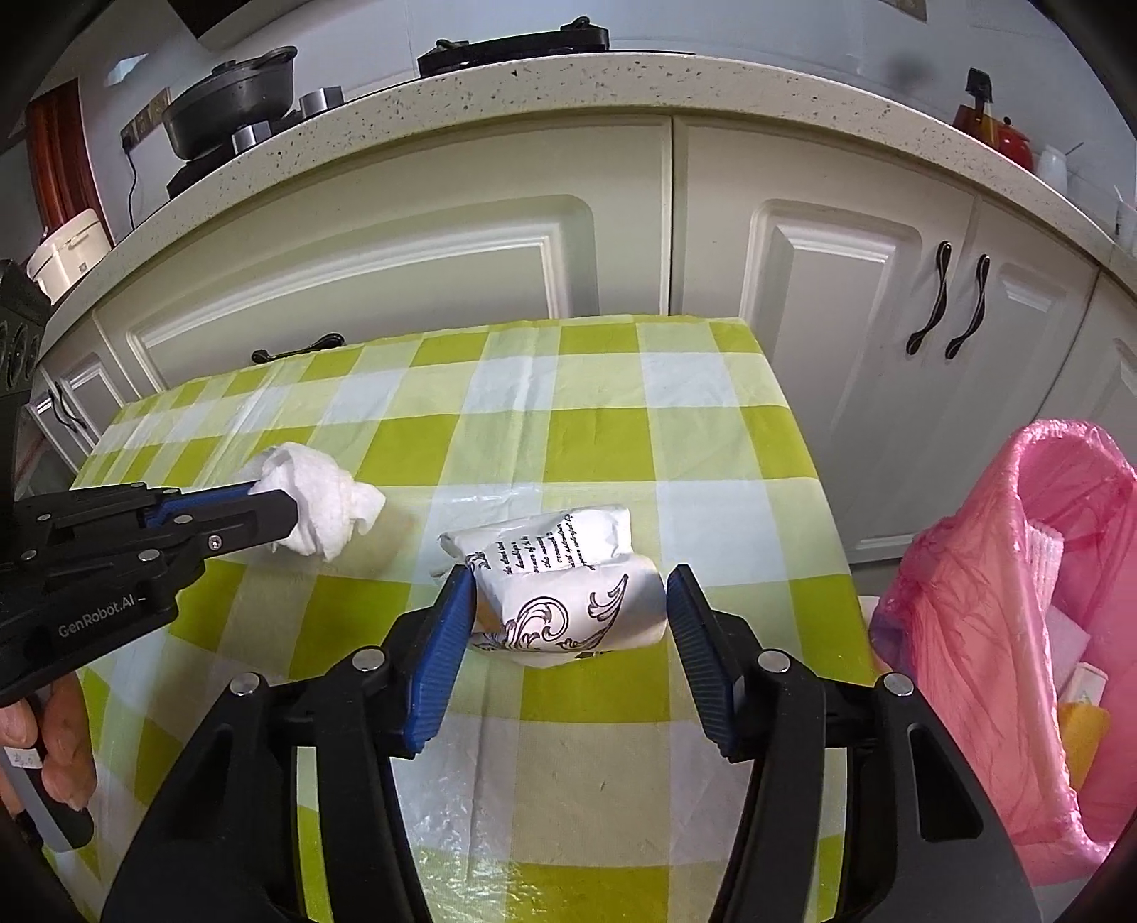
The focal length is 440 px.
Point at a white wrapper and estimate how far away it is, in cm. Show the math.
Pixel: (562, 581)
Edge pixels: (485, 602), (656, 569)
Apparent span = √((656 - 485)² + (602 - 569)²) = 174 px
Physical span ≈ 4.8 cm
Depth = focal length × physical span / apparent span = 440 × 4.8 / 174 = 12.1 cm
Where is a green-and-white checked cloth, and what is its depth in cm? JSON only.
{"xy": [574, 793], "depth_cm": 12.5}
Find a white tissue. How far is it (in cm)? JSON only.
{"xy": [333, 504], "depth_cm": 15.3}
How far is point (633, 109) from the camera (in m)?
0.213
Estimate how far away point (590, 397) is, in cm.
26.2
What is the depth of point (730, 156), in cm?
23.8
